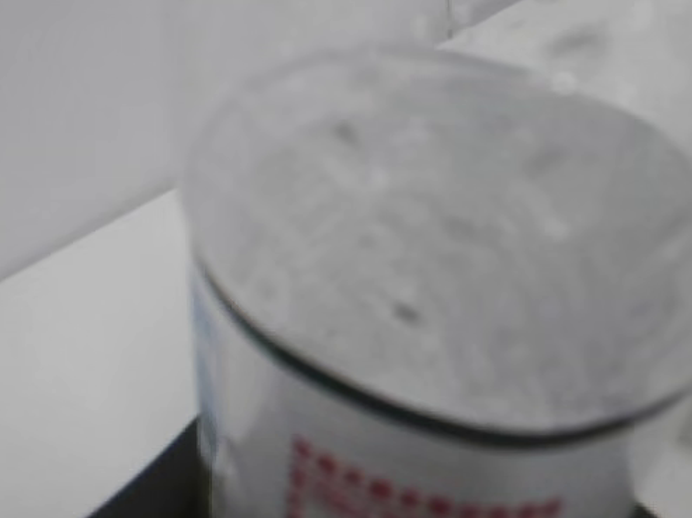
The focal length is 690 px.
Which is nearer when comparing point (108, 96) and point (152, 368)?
point (152, 368)

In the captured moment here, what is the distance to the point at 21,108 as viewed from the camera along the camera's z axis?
375 millimetres

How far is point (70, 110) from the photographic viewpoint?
15.35 inches

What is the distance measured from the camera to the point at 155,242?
0.354 meters

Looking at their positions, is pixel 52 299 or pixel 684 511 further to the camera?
pixel 52 299

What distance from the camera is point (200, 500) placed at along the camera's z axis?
9.0 cm

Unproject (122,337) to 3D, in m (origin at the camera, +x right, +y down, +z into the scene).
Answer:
(-0.095, 0.034, 0.300)

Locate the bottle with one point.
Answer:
(449, 292)

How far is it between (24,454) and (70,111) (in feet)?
0.674

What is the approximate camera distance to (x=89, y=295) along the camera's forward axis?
32.6cm

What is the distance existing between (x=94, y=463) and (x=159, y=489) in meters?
0.180

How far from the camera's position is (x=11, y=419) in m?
0.272

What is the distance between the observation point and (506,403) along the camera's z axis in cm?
25.9

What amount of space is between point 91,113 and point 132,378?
185 mm

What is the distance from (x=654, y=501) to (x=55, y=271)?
11.01 inches

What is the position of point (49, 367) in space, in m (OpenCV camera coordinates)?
(-0.122, 0.045, 0.291)

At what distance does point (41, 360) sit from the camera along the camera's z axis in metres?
0.296
